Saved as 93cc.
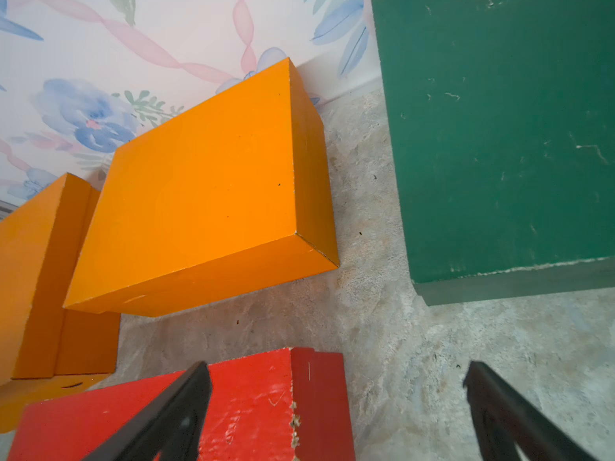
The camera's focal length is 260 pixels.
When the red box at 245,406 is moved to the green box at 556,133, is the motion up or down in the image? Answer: Up
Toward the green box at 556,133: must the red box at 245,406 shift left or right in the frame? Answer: Right
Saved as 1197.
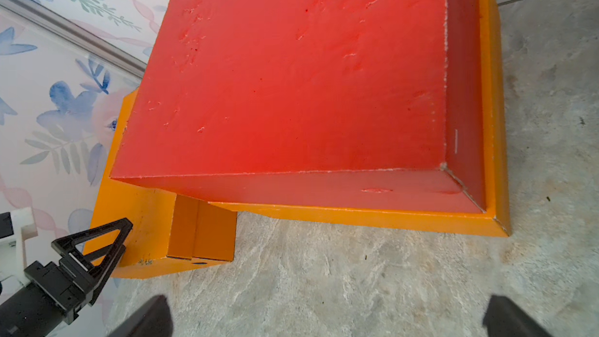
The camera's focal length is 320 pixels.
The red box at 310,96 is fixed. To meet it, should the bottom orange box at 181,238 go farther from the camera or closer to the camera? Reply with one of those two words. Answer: Closer
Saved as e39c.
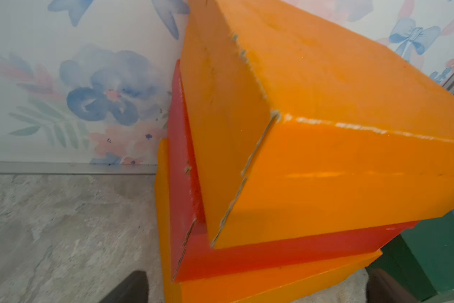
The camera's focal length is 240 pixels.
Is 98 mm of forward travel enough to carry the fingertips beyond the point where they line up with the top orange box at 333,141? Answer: Yes
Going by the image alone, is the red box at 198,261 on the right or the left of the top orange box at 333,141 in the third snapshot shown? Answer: Left
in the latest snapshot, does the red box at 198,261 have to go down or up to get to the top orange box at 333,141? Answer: Up
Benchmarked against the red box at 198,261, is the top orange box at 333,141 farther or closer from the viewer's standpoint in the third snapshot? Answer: Closer
